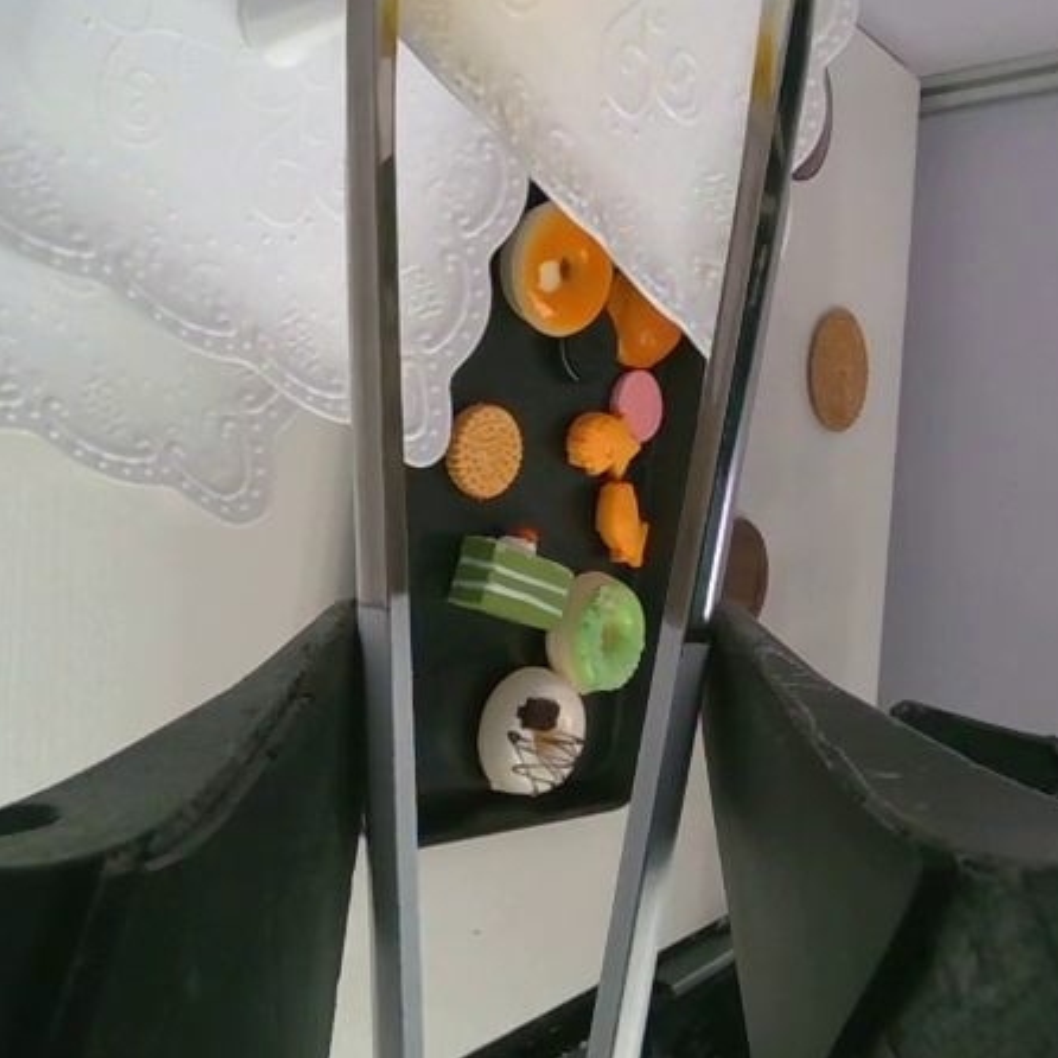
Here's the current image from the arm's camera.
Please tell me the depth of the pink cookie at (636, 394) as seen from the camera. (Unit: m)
Approximately 0.623 m
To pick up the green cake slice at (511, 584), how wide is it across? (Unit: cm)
Approximately 3.9 cm
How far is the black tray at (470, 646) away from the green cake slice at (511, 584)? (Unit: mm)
Approximately 46 mm
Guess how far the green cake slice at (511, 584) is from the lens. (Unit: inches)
Approximately 20.5 in
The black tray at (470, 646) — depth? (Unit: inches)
Approximately 21.3 in
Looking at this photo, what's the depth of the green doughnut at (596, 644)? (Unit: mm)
Approximately 576 mm
